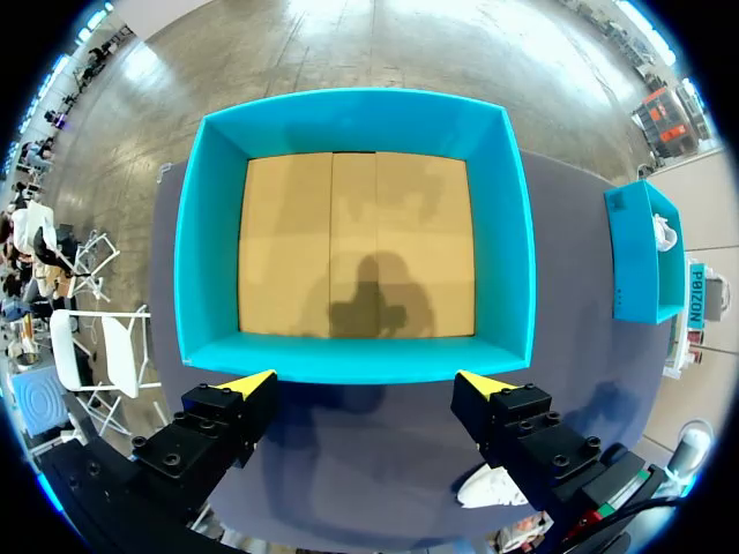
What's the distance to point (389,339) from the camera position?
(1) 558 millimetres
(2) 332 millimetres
2
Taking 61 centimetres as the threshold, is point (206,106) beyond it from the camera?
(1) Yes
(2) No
1
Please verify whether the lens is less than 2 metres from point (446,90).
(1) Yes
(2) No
1
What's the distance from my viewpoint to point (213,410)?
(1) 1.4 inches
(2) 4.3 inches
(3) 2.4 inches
3
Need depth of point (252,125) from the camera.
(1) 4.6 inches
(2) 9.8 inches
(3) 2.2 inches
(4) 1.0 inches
2
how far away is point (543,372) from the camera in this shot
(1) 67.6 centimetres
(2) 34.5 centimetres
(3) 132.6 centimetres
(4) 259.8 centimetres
2
